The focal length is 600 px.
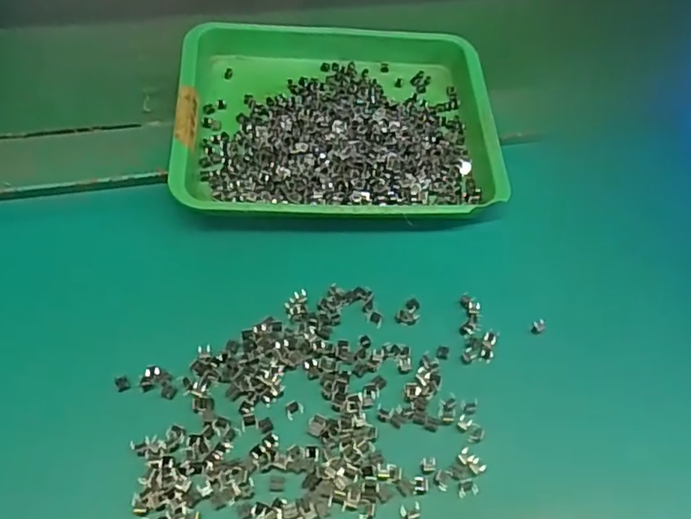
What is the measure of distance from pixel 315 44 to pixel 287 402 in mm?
287

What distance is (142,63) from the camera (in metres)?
0.476

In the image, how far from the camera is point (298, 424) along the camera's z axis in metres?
0.302

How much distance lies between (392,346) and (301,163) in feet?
0.449

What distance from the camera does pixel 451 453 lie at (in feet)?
0.984

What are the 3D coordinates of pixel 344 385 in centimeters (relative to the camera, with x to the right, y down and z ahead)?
(-0.1, 6.7, 31.6)

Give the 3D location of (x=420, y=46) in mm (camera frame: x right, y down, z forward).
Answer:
(60, -169, 475)

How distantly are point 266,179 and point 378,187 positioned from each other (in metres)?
0.073

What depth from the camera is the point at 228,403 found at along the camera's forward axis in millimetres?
306

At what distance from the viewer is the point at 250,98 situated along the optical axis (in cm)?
42.8

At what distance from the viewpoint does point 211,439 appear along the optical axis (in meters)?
0.293

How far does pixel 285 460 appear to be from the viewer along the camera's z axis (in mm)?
288

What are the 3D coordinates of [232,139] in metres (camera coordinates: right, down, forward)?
(-0.077, -0.082, 0.408)

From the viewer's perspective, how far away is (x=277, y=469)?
11.34 inches

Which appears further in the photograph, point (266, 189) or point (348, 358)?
point (266, 189)

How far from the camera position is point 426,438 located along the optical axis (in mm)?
305

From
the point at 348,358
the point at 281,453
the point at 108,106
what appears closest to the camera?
the point at 281,453

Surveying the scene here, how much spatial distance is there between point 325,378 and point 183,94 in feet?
0.701

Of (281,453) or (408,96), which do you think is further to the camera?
(408,96)

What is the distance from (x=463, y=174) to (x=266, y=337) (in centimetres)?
18.3

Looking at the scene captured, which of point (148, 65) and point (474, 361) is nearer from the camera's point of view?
point (474, 361)

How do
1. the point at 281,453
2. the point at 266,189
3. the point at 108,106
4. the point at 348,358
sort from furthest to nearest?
the point at 108,106 > the point at 266,189 > the point at 348,358 > the point at 281,453

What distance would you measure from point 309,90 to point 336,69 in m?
0.034
